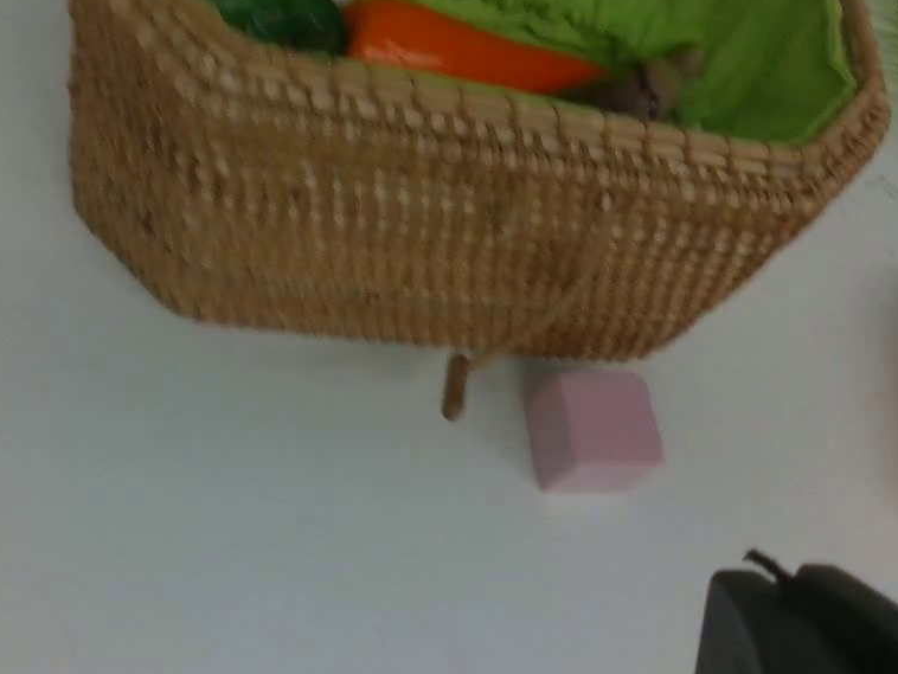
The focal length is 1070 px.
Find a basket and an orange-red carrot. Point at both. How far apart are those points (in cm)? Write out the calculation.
Basket: pixel (324, 196), depth ≈ 33.1 cm
Orange-red carrot: pixel (408, 36), depth ≈ 40.6 cm
Gap across the image ≈ 7.9 cm
Depth gap = 40.6 - 33.1 = 7.5 cm
Straight-line distance = √(gap across the image² + depth gap²) = √(7.9² + 7.5²) = 10.9 cm
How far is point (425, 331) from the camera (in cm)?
40.8
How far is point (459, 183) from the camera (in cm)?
32.7
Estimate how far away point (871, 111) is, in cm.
34.6
